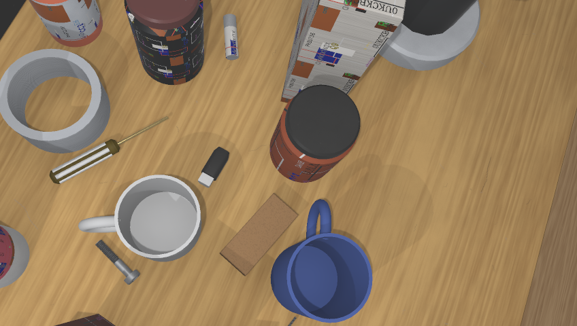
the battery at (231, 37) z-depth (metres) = 0.562
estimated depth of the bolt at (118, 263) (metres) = 0.492
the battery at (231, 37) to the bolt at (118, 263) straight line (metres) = 0.267
